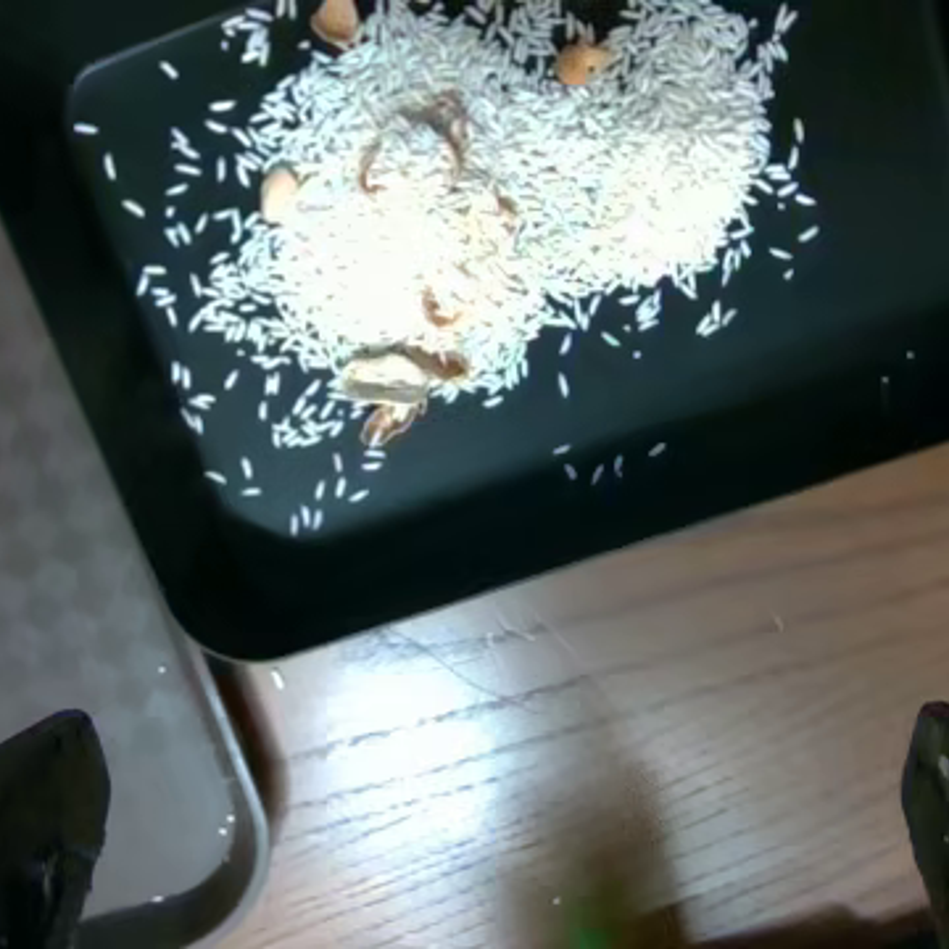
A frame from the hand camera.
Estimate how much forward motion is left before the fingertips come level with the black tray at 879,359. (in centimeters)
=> 18
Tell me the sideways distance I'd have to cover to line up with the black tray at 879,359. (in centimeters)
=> 12 right
